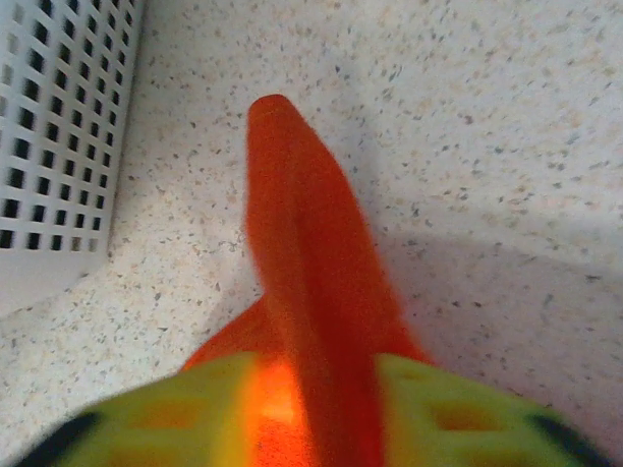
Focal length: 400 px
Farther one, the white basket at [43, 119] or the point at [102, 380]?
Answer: the point at [102, 380]
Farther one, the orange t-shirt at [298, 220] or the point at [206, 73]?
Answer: the point at [206, 73]
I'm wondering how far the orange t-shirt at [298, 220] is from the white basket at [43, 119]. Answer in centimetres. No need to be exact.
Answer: 10 centimetres
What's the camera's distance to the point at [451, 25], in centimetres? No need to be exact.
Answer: 18 centimetres
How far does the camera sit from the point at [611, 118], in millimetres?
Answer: 159 millimetres
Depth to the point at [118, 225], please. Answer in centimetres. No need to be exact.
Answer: 21 centimetres
